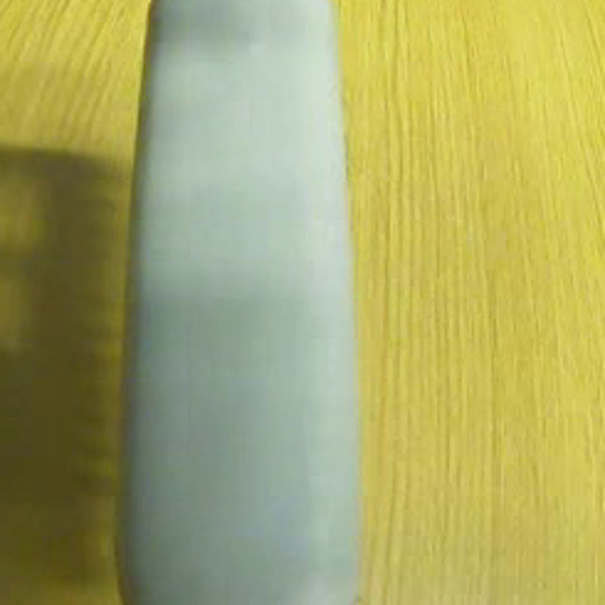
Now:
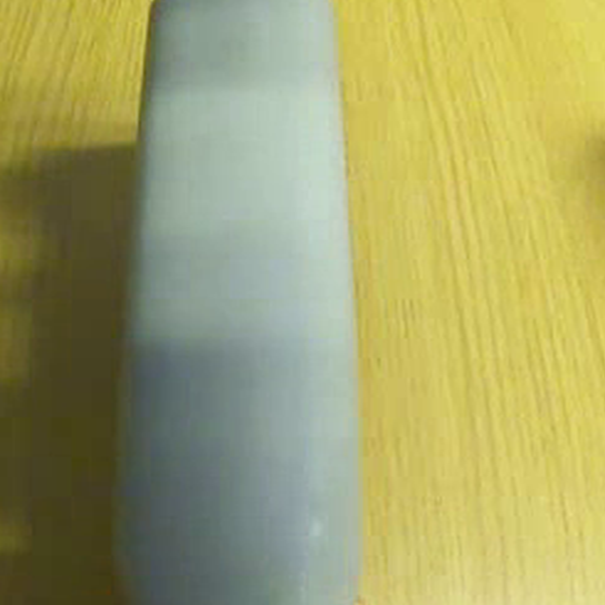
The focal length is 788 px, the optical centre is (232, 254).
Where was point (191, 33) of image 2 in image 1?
[215, 18]
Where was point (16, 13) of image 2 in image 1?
out of view
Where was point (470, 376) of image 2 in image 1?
[380, 328]
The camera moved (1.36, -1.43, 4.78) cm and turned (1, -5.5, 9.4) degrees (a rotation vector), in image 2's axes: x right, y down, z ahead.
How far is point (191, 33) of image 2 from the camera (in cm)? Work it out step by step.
Same point in image 1: (215, 18)
Lens distortion: too large to triangulate
Estimated depth ≈ 13.7 cm
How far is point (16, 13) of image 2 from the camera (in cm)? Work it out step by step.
Same point in image 1: out of view, so can't triangulate
Estimated depth ≈ 25.4 cm
